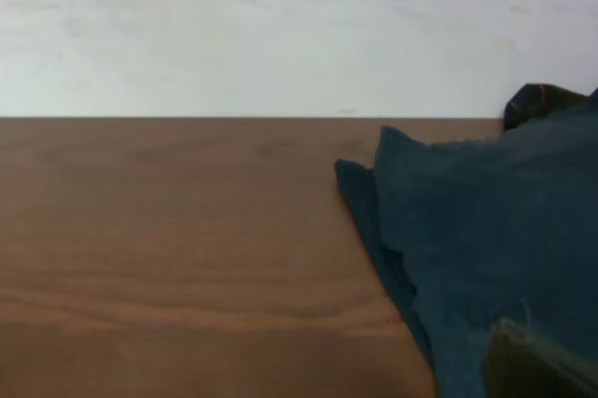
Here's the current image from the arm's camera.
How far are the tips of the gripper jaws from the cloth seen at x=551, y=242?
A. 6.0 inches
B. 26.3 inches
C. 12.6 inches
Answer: C
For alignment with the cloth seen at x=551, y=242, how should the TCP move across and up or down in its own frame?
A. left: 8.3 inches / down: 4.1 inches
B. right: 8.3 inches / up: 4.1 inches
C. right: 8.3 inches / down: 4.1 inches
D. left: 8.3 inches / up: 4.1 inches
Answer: C
